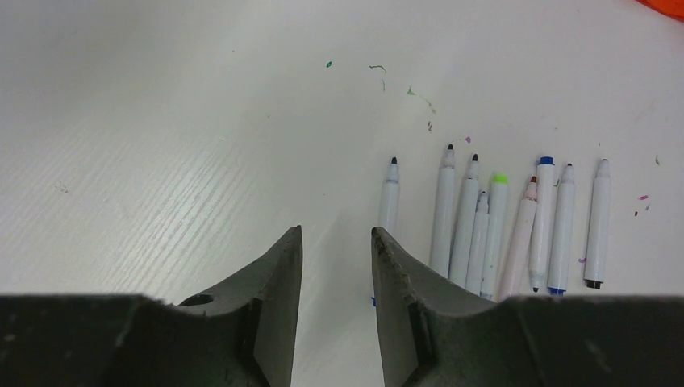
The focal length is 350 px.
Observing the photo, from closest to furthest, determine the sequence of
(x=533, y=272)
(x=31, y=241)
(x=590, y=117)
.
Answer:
(x=31, y=241) → (x=533, y=272) → (x=590, y=117)

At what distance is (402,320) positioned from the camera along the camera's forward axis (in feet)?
0.24

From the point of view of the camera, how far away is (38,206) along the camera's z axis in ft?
0.61

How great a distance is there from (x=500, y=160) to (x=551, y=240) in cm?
6.0

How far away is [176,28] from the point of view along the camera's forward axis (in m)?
0.20

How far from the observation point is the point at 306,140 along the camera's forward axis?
0.21m

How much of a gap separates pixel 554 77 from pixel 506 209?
0.323 ft

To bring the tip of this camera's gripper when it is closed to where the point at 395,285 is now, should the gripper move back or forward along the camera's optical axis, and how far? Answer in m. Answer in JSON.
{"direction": "back", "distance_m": 0.064}

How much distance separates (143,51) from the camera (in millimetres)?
201

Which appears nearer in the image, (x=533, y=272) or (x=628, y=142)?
(x=533, y=272)

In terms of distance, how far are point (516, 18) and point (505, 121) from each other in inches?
2.90

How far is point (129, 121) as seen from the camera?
0.641 ft

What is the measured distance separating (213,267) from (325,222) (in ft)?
0.22

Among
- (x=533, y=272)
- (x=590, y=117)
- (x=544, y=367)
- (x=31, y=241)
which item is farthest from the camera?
(x=590, y=117)

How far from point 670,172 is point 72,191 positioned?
37.6cm

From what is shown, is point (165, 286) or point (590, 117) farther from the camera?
point (590, 117)

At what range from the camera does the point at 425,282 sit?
0.09 m

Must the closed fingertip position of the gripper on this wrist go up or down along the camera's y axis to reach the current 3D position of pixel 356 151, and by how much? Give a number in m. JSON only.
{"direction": "up", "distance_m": 0.043}

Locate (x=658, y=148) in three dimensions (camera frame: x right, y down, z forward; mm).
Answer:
(219, -32, 238)

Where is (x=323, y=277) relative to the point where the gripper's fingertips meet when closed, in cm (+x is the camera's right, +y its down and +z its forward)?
(-0.8, 3.1, 5.0)

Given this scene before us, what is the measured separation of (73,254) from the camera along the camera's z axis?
18.4 centimetres

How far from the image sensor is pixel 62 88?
193 mm

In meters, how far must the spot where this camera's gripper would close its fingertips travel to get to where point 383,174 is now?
0.07

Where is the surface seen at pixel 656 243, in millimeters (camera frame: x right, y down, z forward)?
(210, 33, 230)

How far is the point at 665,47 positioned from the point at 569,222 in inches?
6.12

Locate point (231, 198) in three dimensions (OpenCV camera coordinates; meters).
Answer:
(-0.061, 0.002, 0.198)

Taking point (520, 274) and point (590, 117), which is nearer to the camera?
point (520, 274)
